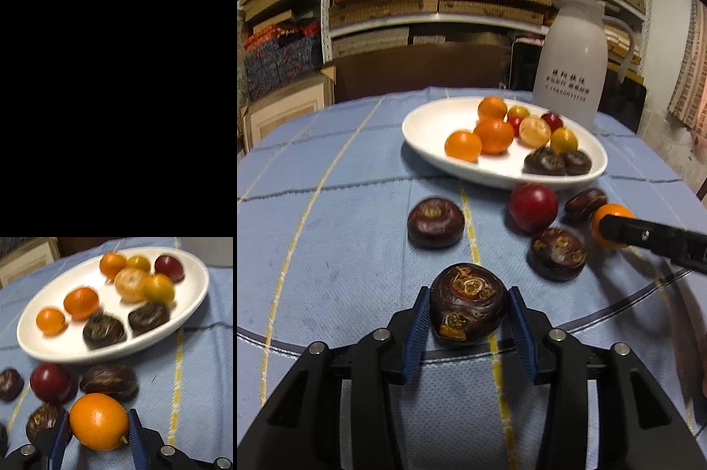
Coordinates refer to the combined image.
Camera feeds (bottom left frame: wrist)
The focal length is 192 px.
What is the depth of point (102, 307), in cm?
24.5
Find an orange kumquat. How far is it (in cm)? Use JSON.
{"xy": [99, 421], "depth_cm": 11.2}
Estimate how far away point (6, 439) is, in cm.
17.1
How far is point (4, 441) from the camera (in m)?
0.159
